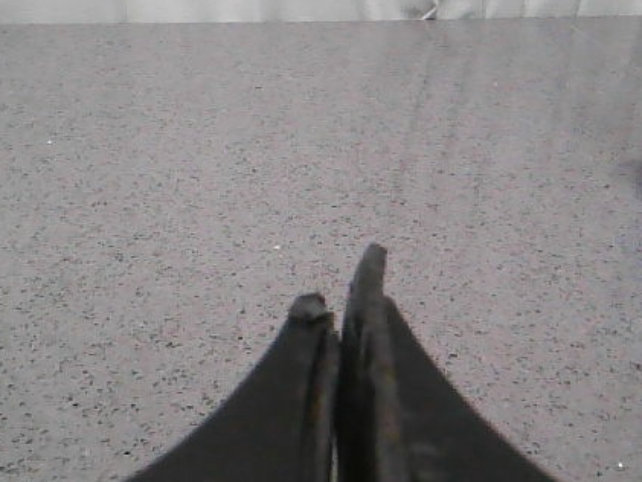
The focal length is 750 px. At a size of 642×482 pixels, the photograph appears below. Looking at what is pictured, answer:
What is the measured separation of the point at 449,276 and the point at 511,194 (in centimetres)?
11.2

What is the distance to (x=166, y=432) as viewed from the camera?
1.081 feet

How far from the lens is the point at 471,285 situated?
419 millimetres

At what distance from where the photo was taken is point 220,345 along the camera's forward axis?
375 mm

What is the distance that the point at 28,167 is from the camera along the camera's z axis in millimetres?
522

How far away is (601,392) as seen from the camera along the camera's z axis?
0.353 meters

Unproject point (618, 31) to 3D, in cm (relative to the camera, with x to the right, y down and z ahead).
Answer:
(33.8, -23.8, 82.6)

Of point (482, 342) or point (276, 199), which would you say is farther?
point (276, 199)

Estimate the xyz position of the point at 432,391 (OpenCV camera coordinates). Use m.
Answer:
(0.013, 0.018, 0.090)

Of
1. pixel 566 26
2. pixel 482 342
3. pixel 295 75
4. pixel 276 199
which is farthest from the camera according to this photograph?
pixel 566 26

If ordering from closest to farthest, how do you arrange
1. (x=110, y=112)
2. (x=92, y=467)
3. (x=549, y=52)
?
(x=92, y=467) < (x=110, y=112) < (x=549, y=52)

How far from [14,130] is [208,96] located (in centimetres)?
15.3

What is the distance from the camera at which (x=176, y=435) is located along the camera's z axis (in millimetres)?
328

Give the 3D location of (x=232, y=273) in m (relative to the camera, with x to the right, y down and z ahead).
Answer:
(-0.049, 0.018, 0.424)

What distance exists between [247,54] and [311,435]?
2.223ft

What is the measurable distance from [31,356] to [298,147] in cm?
25.7

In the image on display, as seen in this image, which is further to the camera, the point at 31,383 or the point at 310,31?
the point at 310,31

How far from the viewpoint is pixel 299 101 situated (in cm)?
63.3

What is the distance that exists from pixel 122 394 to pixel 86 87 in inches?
14.58

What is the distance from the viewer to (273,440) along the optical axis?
0.078 m

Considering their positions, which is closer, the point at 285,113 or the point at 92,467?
the point at 92,467

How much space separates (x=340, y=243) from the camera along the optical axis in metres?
0.452

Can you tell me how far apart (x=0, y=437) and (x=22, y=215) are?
18.0 cm
